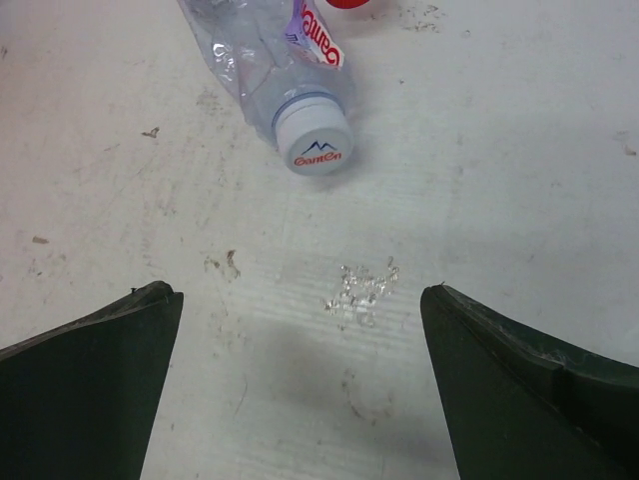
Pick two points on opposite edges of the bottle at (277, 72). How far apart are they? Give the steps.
True span ≈ 5.2 cm
Opposite edges: (235, 98), (333, 40)
Apparent span = √((333 - 235)² + (98 - 40)²) = 114 px
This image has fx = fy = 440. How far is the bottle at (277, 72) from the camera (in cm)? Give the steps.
Depth = focal length · true span / apparent span = 440 · 5.2 / 114 = 20.1 cm
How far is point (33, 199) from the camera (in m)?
0.264
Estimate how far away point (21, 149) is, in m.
0.278
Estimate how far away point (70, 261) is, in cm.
24.4
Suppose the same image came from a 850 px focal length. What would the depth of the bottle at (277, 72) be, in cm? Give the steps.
Depth = focal length · true span / apparent span = 850 · 5.2 / 114 = 38.8 cm
